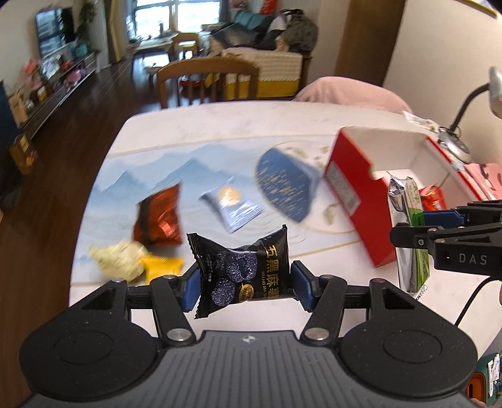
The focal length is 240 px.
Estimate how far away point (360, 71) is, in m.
2.019
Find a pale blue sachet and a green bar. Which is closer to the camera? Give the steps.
Pale blue sachet: at (232, 206), depth: about 35.5 cm
Green bar: at (421, 268), depth: about 17.3 cm
Comparison: 17.3 < 35.5
Answer: green bar
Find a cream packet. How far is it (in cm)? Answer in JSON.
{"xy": [118, 259], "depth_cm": 23.2}
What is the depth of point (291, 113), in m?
0.593
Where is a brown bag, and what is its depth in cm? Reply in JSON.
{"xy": [160, 217], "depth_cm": 28.4}
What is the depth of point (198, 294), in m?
0.119
